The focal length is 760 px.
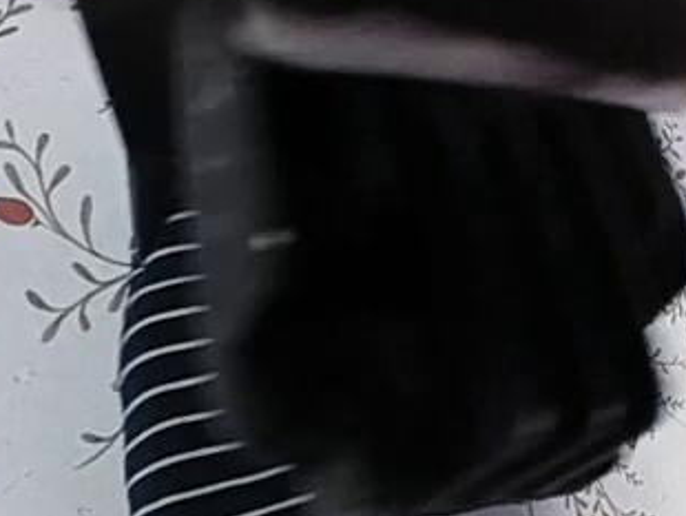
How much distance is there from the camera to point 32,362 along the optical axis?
0.505 feet

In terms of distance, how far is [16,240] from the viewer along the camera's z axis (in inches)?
6.42

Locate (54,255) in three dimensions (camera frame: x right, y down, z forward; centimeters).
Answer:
(-6.6, -0.1, 16.5)

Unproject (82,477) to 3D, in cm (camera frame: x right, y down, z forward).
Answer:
(-5.5, 4.6, 14.9)

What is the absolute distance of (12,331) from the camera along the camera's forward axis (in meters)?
0.155

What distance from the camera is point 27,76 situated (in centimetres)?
18.0

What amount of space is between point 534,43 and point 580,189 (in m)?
0.010

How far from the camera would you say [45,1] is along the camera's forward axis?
0.190 metres

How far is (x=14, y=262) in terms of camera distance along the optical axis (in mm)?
161

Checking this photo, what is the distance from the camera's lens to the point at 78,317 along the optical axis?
0.162m

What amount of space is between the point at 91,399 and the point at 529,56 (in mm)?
137

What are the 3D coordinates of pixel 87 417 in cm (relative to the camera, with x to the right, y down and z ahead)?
(-5.5, 3.4, 15.4)

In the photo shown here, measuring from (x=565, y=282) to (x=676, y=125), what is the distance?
260 millimetres

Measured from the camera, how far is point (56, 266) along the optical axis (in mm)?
164

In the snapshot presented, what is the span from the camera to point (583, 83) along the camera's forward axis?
46 millimetres
